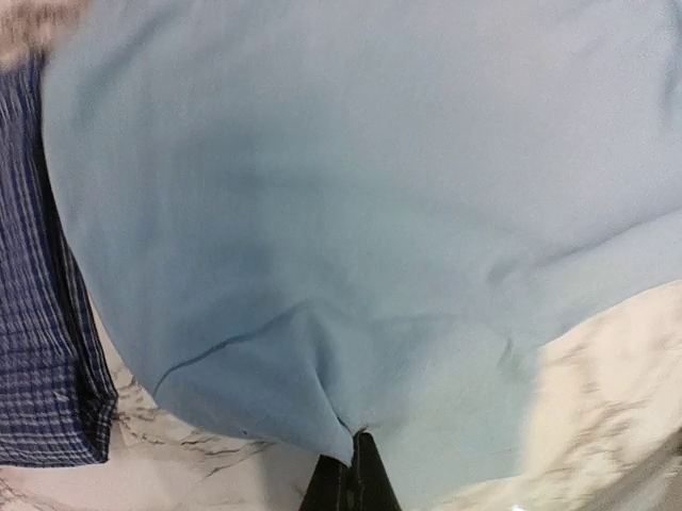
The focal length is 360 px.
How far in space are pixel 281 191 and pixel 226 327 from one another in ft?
0.219

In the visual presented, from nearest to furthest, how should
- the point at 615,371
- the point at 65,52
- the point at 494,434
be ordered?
the point at 65,52
the point at 494,434
the point at 615,371

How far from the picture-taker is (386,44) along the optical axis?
0.164 metres

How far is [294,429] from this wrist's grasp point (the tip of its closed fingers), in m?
0.067

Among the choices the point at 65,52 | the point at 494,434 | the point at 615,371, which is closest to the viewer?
the point at 65,52

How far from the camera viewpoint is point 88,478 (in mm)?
142

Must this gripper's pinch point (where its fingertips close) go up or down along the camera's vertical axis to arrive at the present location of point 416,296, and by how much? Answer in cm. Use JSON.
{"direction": "up", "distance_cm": 3.7}

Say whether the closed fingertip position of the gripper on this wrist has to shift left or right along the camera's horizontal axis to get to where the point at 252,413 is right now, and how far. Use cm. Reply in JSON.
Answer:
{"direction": "left", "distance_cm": 4.4}

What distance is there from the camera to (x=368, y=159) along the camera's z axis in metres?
0.166

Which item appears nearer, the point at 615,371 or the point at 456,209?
the point at 456,209

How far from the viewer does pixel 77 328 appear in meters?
0.130

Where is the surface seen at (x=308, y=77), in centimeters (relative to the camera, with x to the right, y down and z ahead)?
(-1.9, -9.0, 15.8)

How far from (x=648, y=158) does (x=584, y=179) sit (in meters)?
0.090

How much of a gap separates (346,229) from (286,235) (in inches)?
1.10

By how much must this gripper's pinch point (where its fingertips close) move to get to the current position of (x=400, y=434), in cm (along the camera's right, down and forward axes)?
(2.7, 3.8, 8.2)

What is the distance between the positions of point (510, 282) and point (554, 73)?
0.476 ft

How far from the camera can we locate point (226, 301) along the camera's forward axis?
15.4 cm

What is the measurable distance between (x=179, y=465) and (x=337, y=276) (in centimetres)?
13.0

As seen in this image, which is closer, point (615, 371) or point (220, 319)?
point (220, 319)

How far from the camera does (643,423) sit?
0.230 meters

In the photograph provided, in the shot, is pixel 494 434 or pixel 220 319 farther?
pixel 494 434

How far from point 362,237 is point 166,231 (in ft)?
0.295

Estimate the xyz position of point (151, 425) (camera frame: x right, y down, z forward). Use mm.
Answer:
(-98, 82, 150)

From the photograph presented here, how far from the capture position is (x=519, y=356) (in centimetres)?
19.0

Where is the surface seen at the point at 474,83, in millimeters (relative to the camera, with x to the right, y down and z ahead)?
(72, -101, 177)

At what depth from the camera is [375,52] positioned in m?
0.164

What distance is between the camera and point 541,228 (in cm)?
18.6
